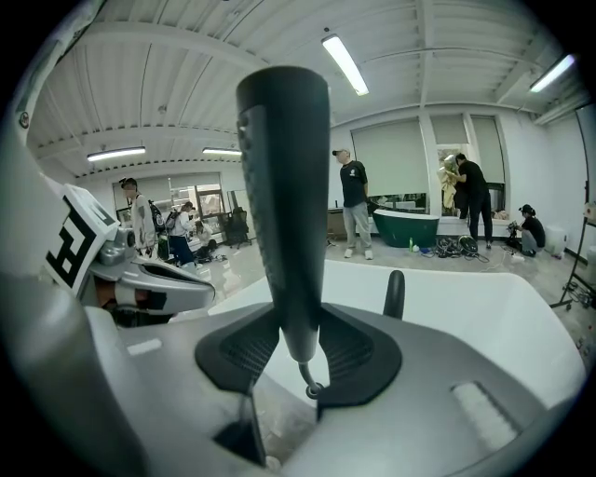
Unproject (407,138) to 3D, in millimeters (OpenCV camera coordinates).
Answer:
(2139, -1956, 2088)

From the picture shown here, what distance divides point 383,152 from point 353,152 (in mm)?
654

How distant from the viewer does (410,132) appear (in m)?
2.01

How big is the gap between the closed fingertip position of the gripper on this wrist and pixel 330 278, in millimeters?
716

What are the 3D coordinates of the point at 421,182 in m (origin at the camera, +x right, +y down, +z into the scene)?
(2.421, -1.077, 2.222)

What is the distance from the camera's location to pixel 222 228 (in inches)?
164.87

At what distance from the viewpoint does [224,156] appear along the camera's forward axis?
3818mm

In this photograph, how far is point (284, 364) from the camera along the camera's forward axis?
1.275 feet

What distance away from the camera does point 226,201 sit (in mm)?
4543

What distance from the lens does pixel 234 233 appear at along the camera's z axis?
390.7 centimetres

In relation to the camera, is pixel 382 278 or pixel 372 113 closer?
pixel 382 278

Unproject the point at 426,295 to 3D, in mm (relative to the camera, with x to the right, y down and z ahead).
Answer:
(591, 282, 500)

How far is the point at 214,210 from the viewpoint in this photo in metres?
4.41

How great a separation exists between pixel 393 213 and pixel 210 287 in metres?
2.75

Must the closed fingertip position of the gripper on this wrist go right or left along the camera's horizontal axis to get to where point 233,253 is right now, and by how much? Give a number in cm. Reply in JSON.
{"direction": "left", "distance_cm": 161.5}

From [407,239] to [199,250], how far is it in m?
4.37

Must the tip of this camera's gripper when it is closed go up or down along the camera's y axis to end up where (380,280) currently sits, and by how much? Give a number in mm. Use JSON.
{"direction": "down", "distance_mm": 183}

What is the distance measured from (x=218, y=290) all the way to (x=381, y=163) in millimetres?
3748

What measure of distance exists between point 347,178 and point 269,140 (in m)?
2.08

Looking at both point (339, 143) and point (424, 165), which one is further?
point (339, 143)

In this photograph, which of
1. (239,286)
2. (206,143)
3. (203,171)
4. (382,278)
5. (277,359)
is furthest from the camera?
(203,171)

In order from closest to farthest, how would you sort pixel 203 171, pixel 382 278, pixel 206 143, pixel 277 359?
1. pixel 277 359
2. pixel 382 278
3. pixel 206 143
4. pixel 203 171

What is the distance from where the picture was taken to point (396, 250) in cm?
208.7

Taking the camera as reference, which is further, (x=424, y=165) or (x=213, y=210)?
(x=213, y=210)

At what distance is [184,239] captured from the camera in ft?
7.45

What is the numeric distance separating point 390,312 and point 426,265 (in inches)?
81.12

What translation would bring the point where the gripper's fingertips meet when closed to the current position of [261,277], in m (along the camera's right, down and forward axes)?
(-0.571, 0.553, 1.866)
